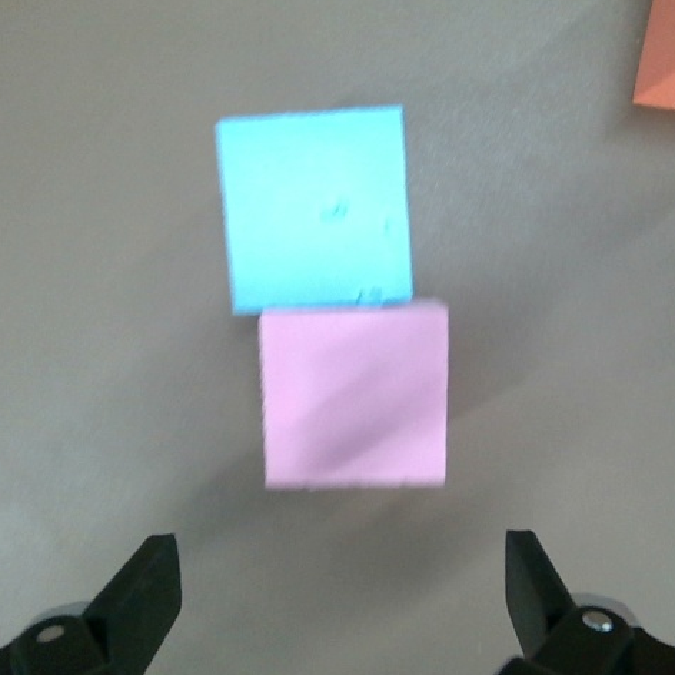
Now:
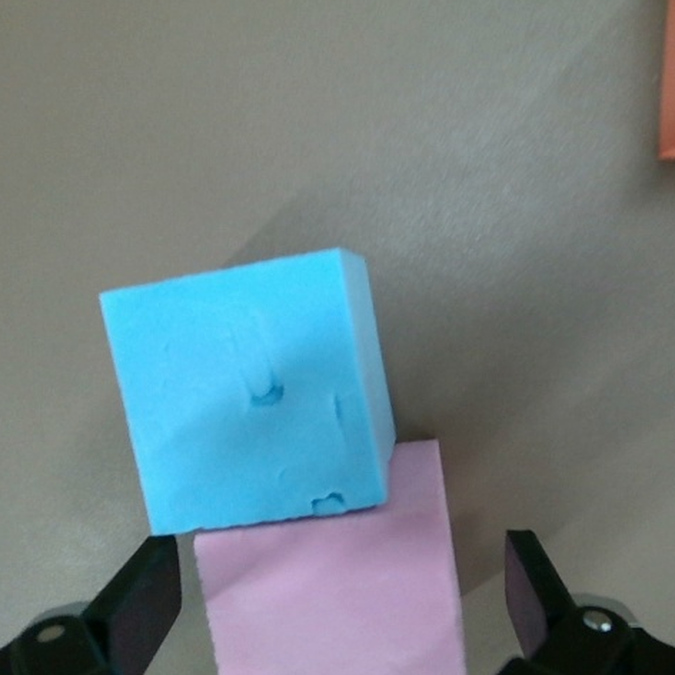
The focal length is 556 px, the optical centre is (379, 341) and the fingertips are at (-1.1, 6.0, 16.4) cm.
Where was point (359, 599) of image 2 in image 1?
[380, 370]
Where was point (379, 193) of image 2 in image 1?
[417, 98]
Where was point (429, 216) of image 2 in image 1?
[454, 122]
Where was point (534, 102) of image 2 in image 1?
[546, 44]
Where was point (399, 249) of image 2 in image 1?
[427, 145]
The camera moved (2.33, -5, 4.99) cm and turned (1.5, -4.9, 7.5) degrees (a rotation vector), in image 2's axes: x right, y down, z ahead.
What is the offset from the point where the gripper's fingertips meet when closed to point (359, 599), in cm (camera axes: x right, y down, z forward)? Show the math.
Same point in image 1: (380, 370)
Lens distortion: small
Corrected for the turn = (380, 370) rotated by (-1.5, 4.9, -7.5) degrees = (432, 381)
Disparity in y = 381 - 599 = -218 px
Pixels from centre = 381 - 341 = 40 px
Depth = (focal length * move down - pixels from centre * move ahead) / disparity = (556 * (-5) - 40 * 4.99) / (-218) = (-2780 - 199.6) / (-218) = -2979.6 / (-218) = 13.7 cm
Right of the camera = (x - centre x) * depth / focal length = (359 - 379) * 13.7 / 556 = -0.5 cm
Down from the camera = (y - centre y) * depth / focal length = (599 - 341) * 13.7 / 556 = 6.4 cm
From the fingertips = (right, down, depth) - fingertips = (-0.5, 6.4, 13.7) - (-1.1, 6.0, 16.4) = (0.6, 0.4, -2.7) cm
Between the fingers? maybe
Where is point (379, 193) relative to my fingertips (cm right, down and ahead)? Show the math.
Same point in image 1: (417, 98)
Lens distortion: small
Corrected for the turn = (417, 98) rotated by (-1.5, 4.9, -7.5) degrees = (433, 108)
Disparity in y = 108 - 193 = -85 px
Pixels from centre = 108 - 341 = -233 px
Depth = (focal length * move down - pixels from centre * move ahead) / disparity = (556 * (-5) - (-233) * 4.99) / (-85) = (-2780 - (-1162.67)) / (-85) = -1617.33 / (-85) = 19.0 cm
Right of the camera = (x - centre x) * depth / focal length = (379 - 379) * 19.0 / 556 = 0.0 cm
Down from the camera = (y - centre y) * depth / focal length = (193 - 341) * 19.0 / 556 = -5.1 cm
From the fingertips = (right, down, depth) - fingertips = (0.0, -5.1, 19.0) - (-1.1, 6.0, 16.4) = (1.1, -11.1, 2.6) cm
Between the fingers? no
